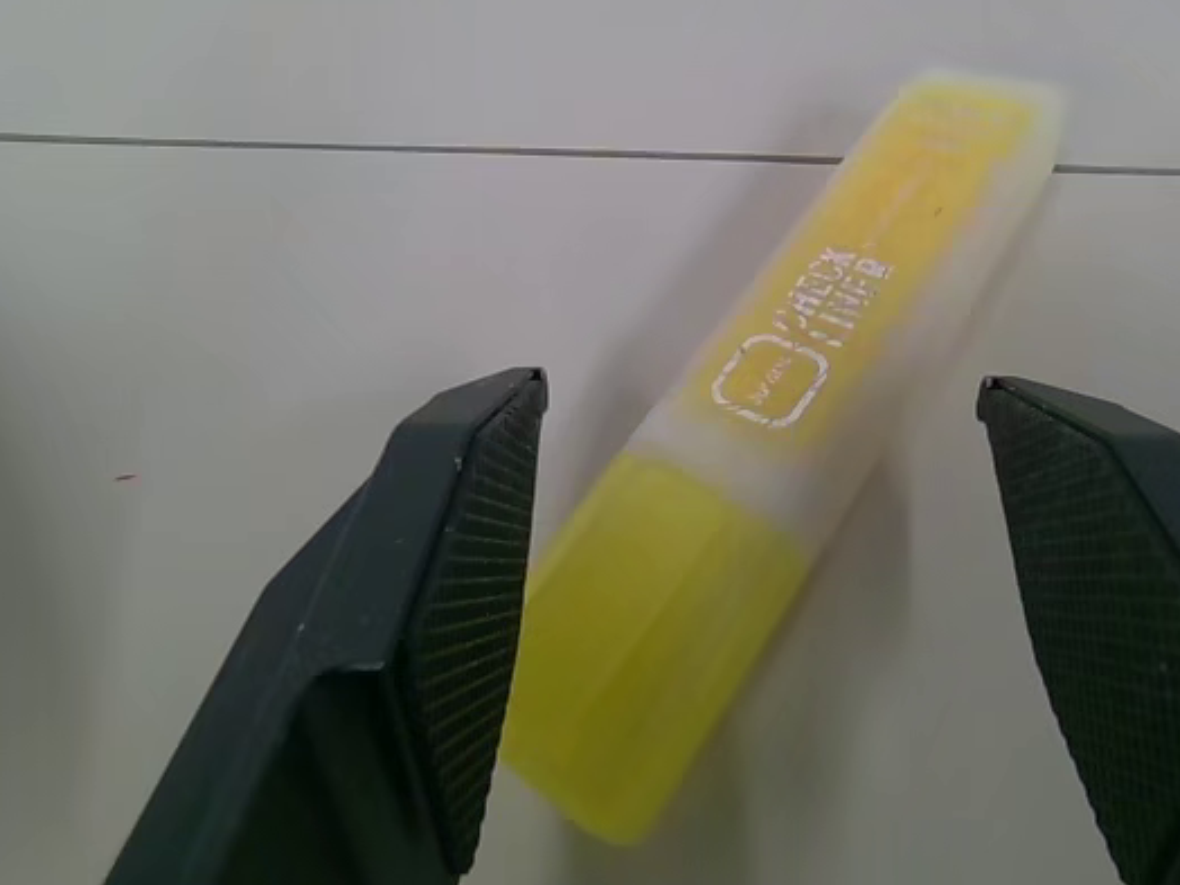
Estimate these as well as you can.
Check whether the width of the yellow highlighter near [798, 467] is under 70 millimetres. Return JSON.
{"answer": true}
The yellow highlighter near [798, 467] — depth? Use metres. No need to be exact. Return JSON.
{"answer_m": 0.11}
